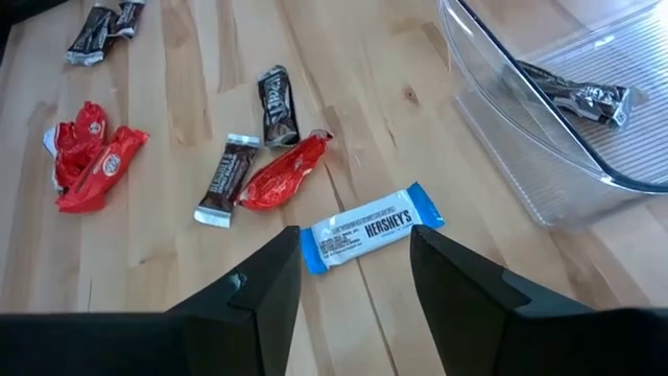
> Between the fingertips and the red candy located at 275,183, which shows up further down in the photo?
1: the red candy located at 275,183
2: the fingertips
2
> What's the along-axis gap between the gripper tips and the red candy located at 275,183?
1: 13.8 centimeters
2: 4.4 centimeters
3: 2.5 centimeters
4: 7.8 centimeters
1
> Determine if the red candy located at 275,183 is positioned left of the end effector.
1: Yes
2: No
1
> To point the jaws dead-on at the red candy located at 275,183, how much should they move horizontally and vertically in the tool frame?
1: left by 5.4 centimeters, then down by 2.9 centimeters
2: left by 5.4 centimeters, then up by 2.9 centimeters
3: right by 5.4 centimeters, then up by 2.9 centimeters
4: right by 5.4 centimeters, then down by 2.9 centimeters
1
